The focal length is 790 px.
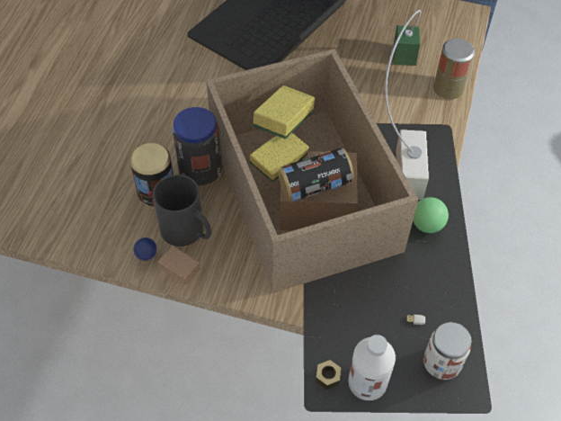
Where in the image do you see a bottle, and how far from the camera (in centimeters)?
(371,368), 122.8 centimeters

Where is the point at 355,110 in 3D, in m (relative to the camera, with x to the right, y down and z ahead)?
(0.141, -0.189, 1.489)

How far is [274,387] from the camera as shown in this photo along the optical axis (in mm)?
2026

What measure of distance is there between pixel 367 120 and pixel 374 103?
0.26 m

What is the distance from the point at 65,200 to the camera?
5.049 feet

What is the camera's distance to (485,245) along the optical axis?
89.51 inches

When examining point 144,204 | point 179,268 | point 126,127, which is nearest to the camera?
point 179,268

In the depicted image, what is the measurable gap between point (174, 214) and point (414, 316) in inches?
18.00

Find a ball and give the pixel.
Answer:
(431, 215)

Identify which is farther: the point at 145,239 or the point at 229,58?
the point at 229,58

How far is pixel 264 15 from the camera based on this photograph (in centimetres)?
182.2

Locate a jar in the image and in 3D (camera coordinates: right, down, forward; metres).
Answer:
(197, 145), at (-0.152, -0.119, 1.456)

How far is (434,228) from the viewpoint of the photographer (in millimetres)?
1464

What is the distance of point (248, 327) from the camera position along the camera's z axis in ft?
6.95

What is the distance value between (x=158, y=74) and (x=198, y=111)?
29.6 centimetres

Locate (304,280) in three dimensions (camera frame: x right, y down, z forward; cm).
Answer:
(4.3, 12.5, 143.0)

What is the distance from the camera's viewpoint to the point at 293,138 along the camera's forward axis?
1467mm

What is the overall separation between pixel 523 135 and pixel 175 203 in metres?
1.42

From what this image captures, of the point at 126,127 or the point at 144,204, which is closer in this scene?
the point at 144,204

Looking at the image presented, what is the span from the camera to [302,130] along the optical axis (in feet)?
5.38
